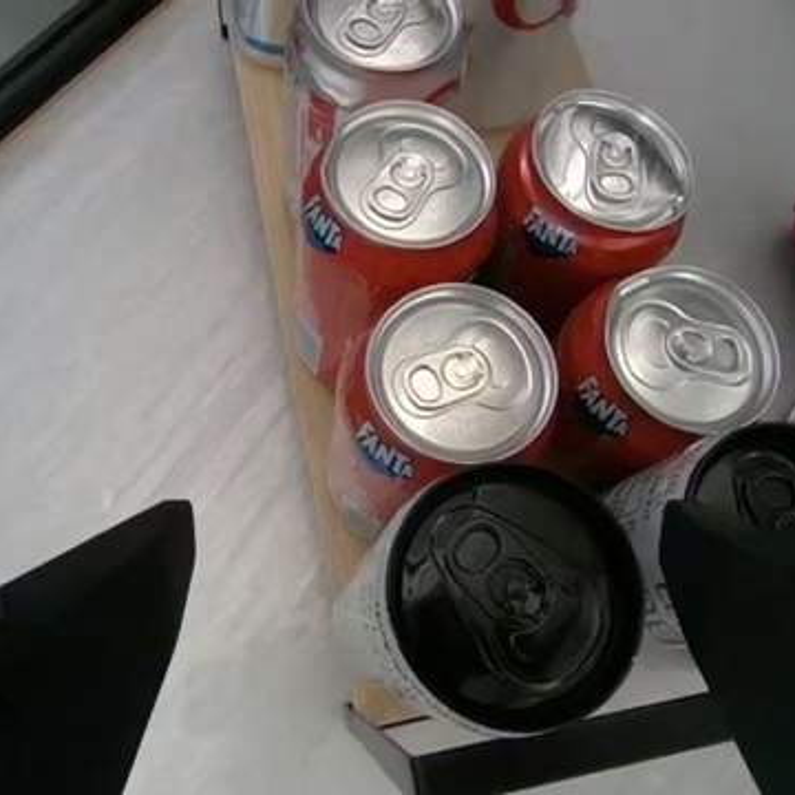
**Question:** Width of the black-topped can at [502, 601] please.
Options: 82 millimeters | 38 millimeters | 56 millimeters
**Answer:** 56 millimeters

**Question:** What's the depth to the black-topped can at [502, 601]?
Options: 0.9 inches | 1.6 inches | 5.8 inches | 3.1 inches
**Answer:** 5.8 inches

